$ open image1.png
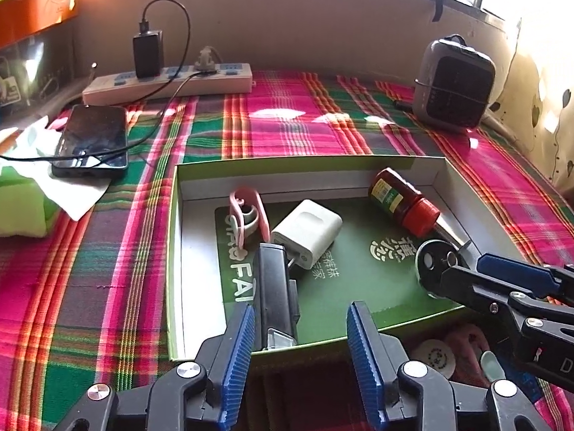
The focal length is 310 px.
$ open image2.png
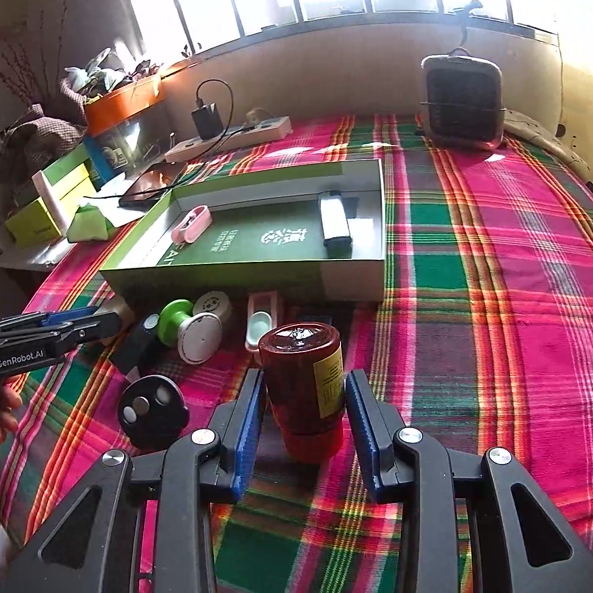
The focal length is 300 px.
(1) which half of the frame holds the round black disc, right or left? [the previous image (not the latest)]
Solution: right
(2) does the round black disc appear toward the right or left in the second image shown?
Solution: left
